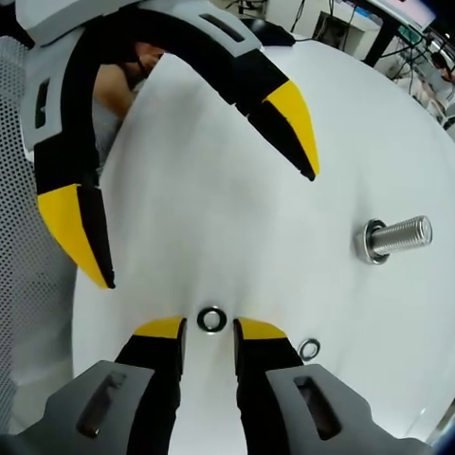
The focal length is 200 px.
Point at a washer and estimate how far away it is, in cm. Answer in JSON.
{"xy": [213, 318], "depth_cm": 11.8}
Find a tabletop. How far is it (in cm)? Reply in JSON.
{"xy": [204, 208], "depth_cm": 13.2}
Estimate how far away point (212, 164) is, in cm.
13.7
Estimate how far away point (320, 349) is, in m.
0.11
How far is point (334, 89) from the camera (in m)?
0.15
